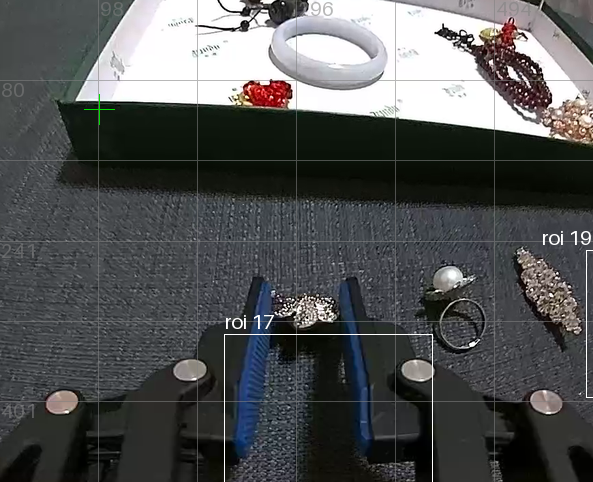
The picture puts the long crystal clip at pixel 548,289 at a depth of 15 cm.
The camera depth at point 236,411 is 8 cm.
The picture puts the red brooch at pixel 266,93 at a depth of 18 cm.
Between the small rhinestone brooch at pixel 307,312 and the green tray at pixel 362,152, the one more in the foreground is the small rhinestone brooch.
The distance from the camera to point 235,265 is 15 cm.
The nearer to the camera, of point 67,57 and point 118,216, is point 118,216.
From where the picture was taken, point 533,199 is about 18 cm away.
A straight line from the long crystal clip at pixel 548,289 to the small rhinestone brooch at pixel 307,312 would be 10 cm long.
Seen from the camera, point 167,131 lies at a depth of 15 cm.
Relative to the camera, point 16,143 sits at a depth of 16 cm.
